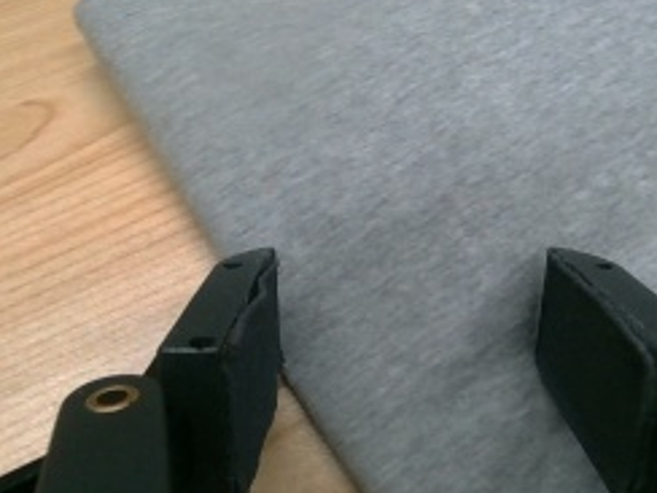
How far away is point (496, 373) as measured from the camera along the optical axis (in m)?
0.09

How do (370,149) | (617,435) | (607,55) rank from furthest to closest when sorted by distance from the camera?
(607,55), (370,149), (617,435)

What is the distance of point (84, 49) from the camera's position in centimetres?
15.3

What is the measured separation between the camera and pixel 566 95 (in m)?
0.13

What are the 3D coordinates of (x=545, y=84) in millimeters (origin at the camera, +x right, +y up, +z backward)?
(48, 36, -129)

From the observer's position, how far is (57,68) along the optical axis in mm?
150

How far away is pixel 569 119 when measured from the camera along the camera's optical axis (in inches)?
4.79

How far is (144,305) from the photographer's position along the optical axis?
0.12 meters

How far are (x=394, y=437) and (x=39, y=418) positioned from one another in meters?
0.07

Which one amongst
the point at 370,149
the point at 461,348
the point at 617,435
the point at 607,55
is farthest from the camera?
the point at 607,55

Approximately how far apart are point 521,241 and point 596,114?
0.136 feet

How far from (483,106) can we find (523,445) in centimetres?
7.1

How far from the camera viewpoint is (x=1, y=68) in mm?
150

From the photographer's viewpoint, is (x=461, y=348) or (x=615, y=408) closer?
(x=615, y=408)

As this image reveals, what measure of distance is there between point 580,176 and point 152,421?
9.0 centimetres

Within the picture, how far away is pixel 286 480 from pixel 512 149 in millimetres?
76

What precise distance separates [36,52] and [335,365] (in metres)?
0.12

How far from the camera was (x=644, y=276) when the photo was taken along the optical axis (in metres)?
0.10

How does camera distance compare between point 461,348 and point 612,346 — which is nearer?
point 612,346

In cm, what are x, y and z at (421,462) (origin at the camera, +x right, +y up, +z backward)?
(1.4, -3.2, -8.5)

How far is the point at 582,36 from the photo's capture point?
14.1 centimetres

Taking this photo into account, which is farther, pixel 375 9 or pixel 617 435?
pixel 375 9

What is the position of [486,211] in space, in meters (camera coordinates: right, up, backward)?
(0.029, 0.006, -0.106)
